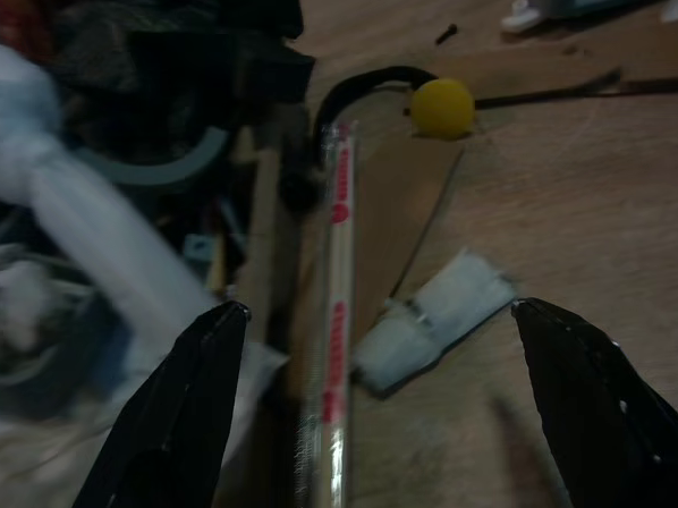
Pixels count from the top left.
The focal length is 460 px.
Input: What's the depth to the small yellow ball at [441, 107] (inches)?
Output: 9.4 in or so.
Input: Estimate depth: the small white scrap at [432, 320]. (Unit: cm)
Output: 17.5 cm from the camera.
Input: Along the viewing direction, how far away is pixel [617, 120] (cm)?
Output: The depth is 22.1 cm.
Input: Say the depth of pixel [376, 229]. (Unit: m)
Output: Roughly 0.221 m from the viewpoint.
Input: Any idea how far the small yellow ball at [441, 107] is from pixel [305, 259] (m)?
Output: Looks like 0.106 m.
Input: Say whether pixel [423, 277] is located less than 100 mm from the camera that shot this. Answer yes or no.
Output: no
